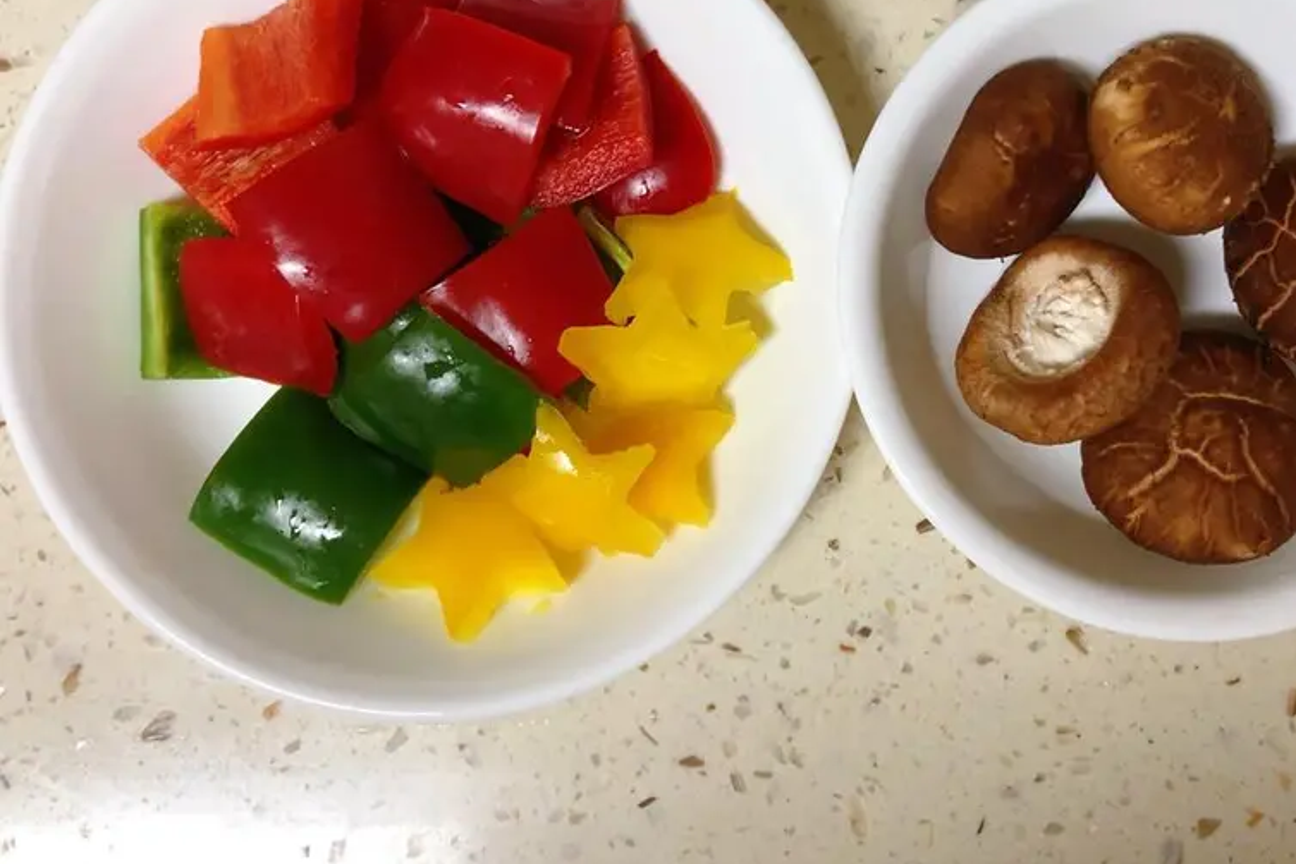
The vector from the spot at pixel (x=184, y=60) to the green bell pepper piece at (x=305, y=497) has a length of 0.093 metres.
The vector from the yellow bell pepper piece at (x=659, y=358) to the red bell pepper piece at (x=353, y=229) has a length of 0.065 metres.
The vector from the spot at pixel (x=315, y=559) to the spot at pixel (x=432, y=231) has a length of 0.069 metres.
